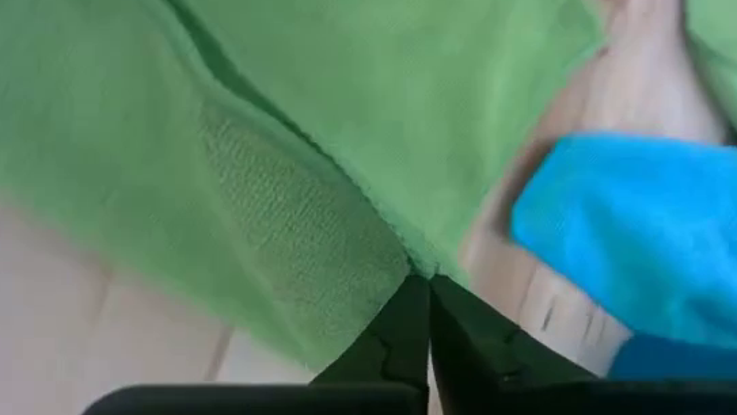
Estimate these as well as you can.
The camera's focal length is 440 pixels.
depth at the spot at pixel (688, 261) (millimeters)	215
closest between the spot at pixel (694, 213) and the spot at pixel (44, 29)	spot at pixel (44, 29)
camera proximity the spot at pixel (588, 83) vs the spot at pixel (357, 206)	spot at pixel (357, 206)
